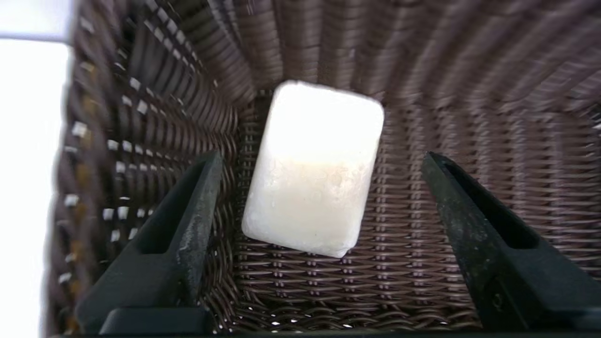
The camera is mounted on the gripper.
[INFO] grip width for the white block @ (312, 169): 6.0 centimeters
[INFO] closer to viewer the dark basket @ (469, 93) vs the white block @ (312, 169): the white block
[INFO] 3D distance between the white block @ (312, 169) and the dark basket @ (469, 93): 10.9 centimeters
